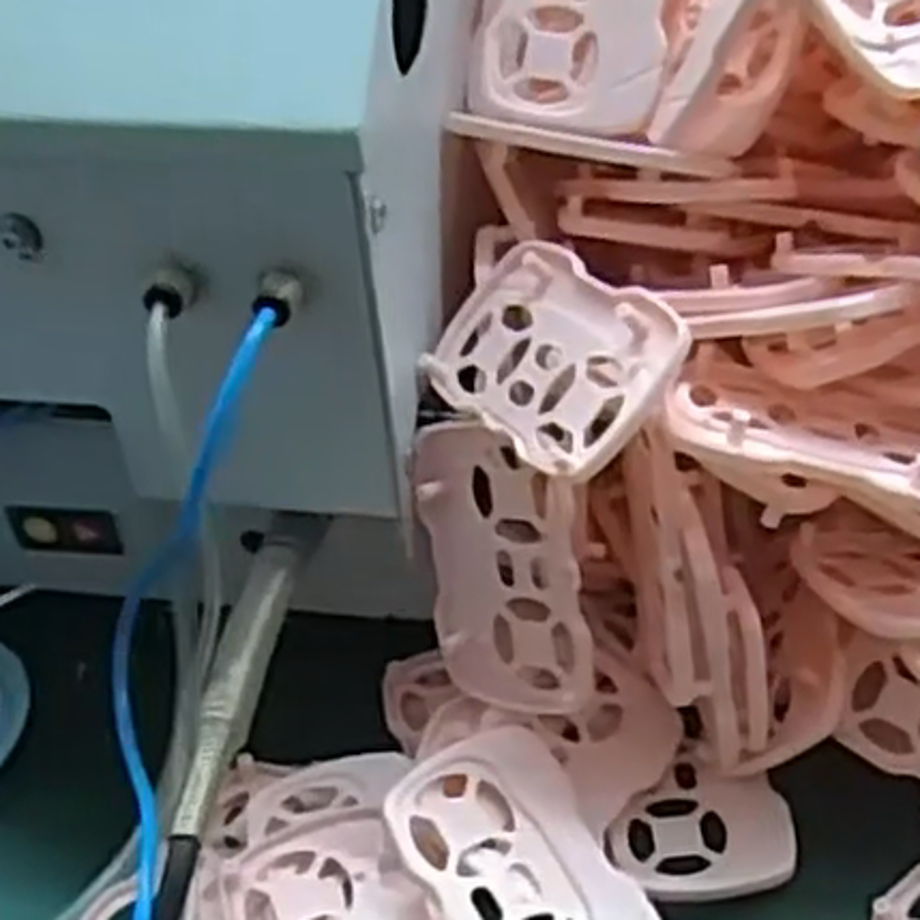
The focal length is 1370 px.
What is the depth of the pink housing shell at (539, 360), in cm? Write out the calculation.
Opposite edges: (469, 295), (643, 423)
Physical span ≈ 6.0 cm
Span in pixels = sqrt((643 - 469)^2 + (423 - 295)^2) = 216 px
Distance = focal length * physical span / span in pixels = 1370 * 6.0 / 216 = 38.1 cm
